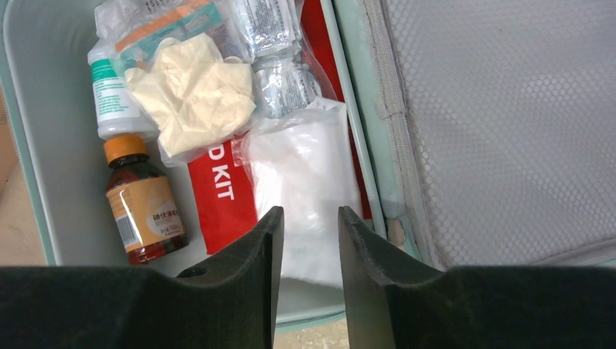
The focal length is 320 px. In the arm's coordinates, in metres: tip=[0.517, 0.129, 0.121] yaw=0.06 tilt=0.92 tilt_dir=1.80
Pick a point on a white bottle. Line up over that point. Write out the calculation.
White bottle: pixel (123, 120)
Spot straight below the gripper: (323, 206)
Offset right in the picture ≈ -0.153 m
Offset up in the picture ≈ 0.059 m
Picture right, in the arm's axes = (cos(yaw), sin(yaw)) = (cos(0.06), sin(0.06)) = (0.998, 0.060)
Picture up, in the arm's axes = (-sin(yaw), cos(yaw)) = (-0.060, 0.998)
Move = offset right × picture right + offset up × picture up = -0.153 × (0.998, 0.060) + 0.059 × (-0.060, 0.998) = (-0.156, 0.050) m
New position = tip + move = (0.517, 0.129) + (-0.156, 0.050) = (0.361, 0.179) m
Distance to move = √((-0.156)² + 0.050²) = 0.164 m
Lined up before moving (within 0.02 m)? 0.164 ≥ 0.02, so no
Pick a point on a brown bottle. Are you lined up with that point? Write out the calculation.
Brown bottle: pixel (139, 195)
Spot straight below the gripper: (323, 206)
Offset right in the picture ≈ -0.143 m
Offset up in the picture ≈ 0.004 m
Picture right, in the arm's axes = (cos(yaw), sin(yaw)) = (cos(0.06), sin(0.06)) = (0.998, 0.060)
Picture up, in the arm's axes = (-sin(yaw), cos(yaw)) = (-0.060, 0.998)
Move = offset right × picture right + offset up × picture up = -0.143 × (0.998, 0.060) + 0.004 × (-0.060, 0.998) = (-0.143, -0.005) m
New position = tip + move = (0.517, 0.129) + (-0.143, -0.005) = (0.374, 0.124) m
Distance to move = √((-0.143)² + (-0.005)²) = 0.143 m
Lined up (within 0.02 m)? 0.143 ≥ 0.02, so no
